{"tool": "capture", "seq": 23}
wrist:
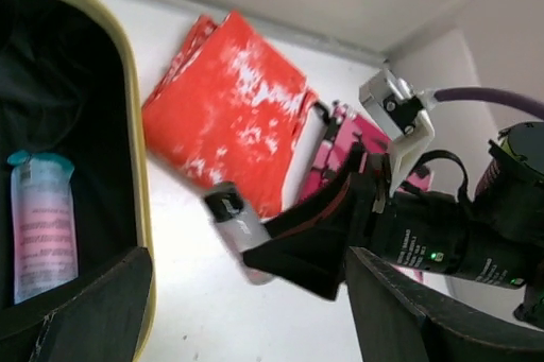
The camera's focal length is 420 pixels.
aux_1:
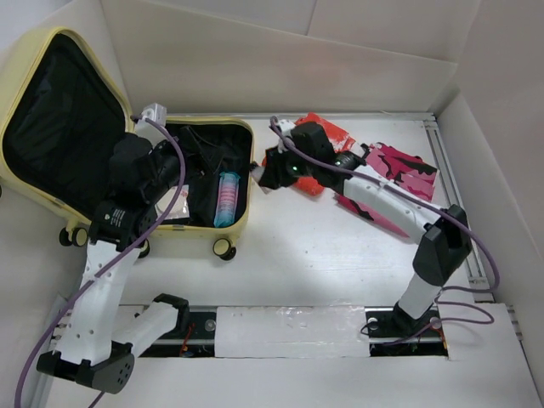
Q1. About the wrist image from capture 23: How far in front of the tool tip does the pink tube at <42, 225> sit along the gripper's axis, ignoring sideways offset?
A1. The pink tube at <42, 225>: 16.6 cm.

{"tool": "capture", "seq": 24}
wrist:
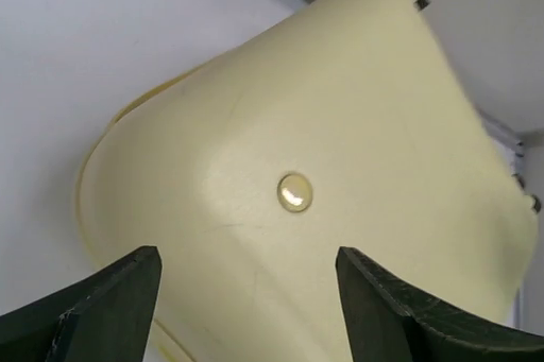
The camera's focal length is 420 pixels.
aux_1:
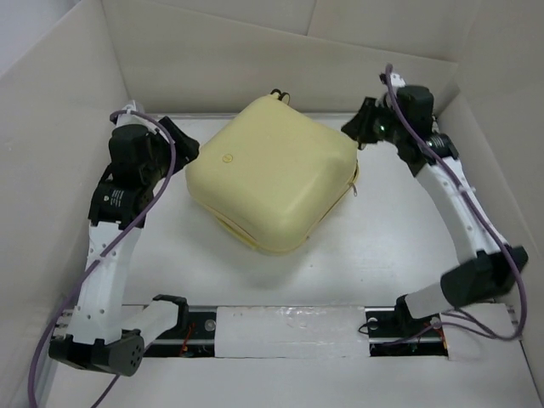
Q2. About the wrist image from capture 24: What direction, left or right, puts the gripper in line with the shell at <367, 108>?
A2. Right, no doubt.

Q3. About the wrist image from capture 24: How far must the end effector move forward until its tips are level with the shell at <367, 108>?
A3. 19.7 cm more.

